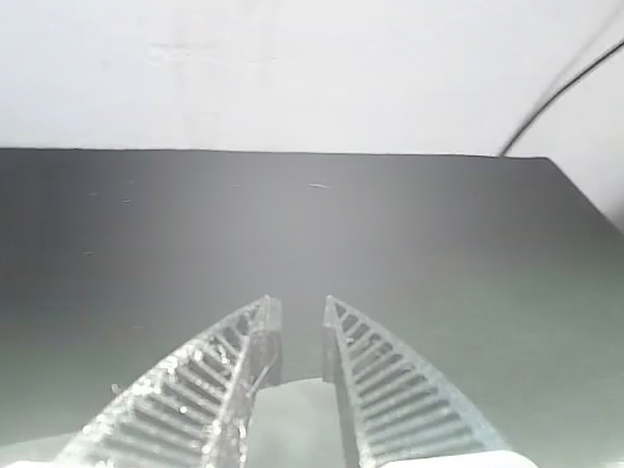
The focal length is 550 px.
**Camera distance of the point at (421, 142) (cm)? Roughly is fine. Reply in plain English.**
30 cm, roughly.

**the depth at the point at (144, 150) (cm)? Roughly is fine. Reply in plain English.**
Somewhere near 26 cm.

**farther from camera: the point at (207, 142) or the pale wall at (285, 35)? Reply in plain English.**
The point at (207, 142), by depth.

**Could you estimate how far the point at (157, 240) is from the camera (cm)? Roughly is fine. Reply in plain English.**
Its depth is about 23 cm.

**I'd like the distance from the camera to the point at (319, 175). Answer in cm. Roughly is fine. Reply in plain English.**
Approximately 28 cm.

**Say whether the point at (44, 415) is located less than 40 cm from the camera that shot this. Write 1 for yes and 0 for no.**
1

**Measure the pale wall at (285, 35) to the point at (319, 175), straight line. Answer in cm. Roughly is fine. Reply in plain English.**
About 8 cm apart.

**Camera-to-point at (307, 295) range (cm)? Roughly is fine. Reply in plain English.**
About 23 cm.

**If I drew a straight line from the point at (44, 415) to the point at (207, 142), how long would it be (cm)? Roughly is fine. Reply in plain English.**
Approximately 14 cm.

